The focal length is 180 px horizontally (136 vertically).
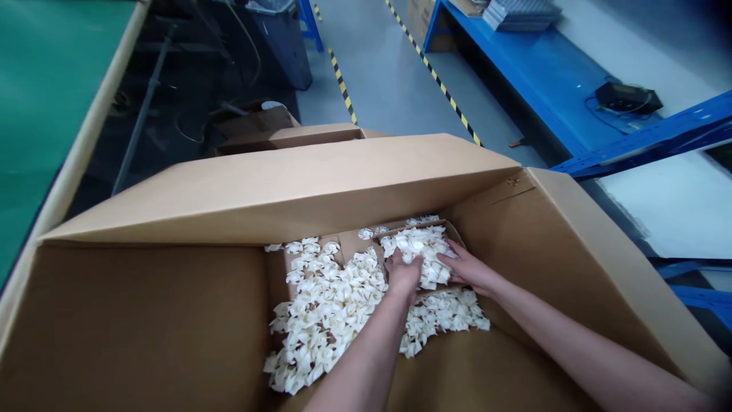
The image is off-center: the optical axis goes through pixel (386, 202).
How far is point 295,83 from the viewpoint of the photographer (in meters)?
1.216

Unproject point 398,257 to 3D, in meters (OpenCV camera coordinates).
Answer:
(0.024, 0.147, 0.366)

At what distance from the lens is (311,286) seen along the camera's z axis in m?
0.453

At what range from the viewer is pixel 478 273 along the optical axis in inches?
11.32

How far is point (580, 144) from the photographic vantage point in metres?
0.796

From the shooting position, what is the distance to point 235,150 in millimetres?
656

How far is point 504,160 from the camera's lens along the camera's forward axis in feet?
0.867

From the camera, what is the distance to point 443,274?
0.366m

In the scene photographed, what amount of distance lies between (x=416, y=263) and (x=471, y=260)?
0.095 metres

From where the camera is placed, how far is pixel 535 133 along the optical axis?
4.390ft

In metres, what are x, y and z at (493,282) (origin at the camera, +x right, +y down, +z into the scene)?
(0.158, 0.156, 0.267)

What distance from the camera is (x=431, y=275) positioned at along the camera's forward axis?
36.3 centimetres

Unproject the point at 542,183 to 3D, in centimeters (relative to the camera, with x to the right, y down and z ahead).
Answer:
(21.1, -3.4, 24.3)
